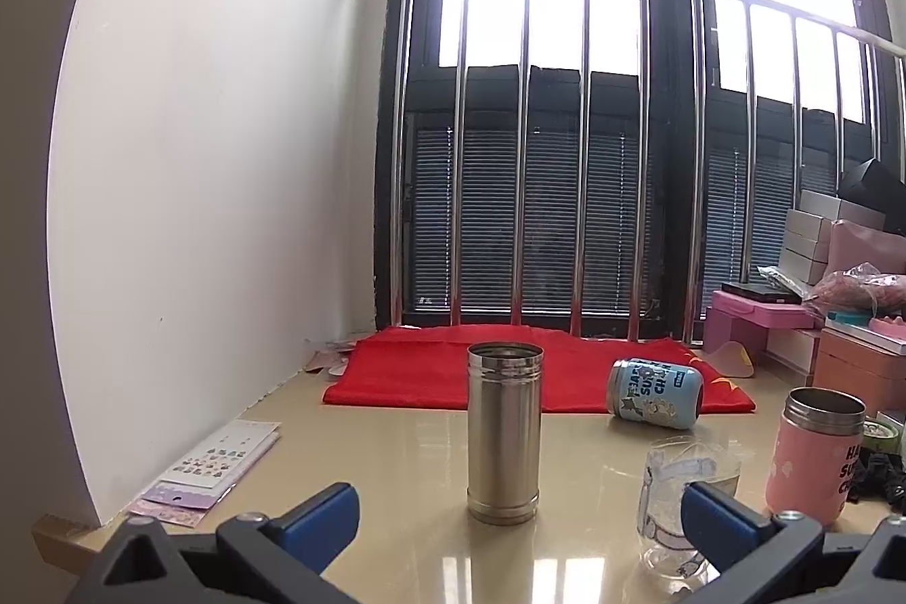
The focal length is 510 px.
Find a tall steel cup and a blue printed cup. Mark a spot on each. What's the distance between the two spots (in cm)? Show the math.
Tall steel cup: at (504, 431), depth: about 40.6 cm
Blue printed cup: at (654, 393), depth: about 61.9 cm
Gap in the image plane: about 18.1 cm
Depth gap = 61.9 - 40.6 = 21.3 cm
Distance = sqrt(gap in the image plane^2 + depth gap^2) = sqrt(18.1^2 + 21.3^2) = 28.0 cm
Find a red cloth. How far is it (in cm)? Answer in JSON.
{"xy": [416, 371], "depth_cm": 79.8}
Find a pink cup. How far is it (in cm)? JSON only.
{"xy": [818, 455], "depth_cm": 37.0}
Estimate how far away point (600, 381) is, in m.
0.806
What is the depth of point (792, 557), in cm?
7.5
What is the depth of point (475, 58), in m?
0.988
